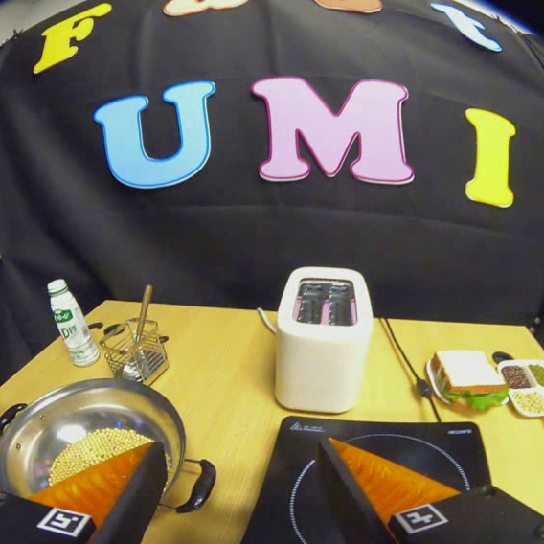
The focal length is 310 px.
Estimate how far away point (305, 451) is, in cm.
33.5
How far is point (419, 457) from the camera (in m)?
0.290
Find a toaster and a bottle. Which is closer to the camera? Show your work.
Toaster: pixel (325, 341), depth ≈ 37.7 cm
Bottle: pixel (72, 325), depth ≈ 55.4 cm
Depths: 37.7 < 55.4
Closer to the camera: toaster
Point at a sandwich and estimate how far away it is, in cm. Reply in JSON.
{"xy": [468, 379], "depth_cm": 38.1}
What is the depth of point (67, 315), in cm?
54.2
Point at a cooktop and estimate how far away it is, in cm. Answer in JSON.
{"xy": [316, 511], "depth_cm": 25.3}
